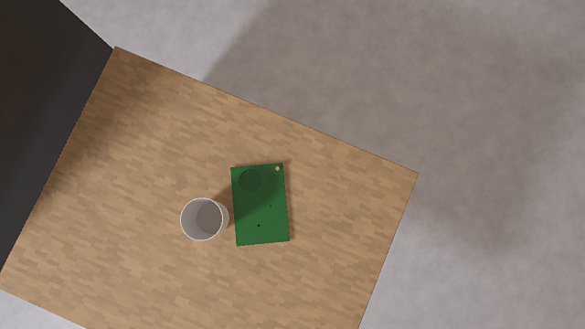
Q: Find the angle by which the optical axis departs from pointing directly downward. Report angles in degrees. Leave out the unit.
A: 7
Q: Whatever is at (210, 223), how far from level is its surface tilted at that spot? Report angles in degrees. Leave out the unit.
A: 0
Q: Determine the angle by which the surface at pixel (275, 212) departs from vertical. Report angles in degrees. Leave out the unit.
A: 89
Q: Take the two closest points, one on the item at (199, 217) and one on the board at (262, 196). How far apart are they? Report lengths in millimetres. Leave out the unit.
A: 11
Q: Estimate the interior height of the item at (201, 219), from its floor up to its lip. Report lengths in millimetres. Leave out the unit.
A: 101
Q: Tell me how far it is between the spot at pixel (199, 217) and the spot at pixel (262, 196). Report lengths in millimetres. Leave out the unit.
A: 145
